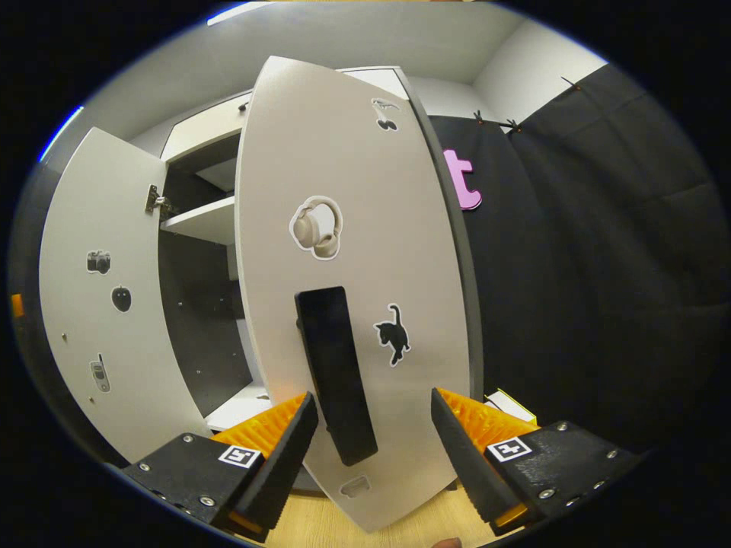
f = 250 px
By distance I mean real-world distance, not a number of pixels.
> how far the spot at pixel (302, 402) from the spot at pixel (378, 169)
23.3 centimeters
> Tell me the distance between the spot at pixel (432, 256) and the spot at pixel (218, 426).
53.0 centimeters
> the spot at pixel (302, 402) vs the spot at pixel (378, 169), which is further away
The spot at pixel (378, 169)
> What distance is the spot at pixel (451, 243) from the camera at?
27.7 centimeters
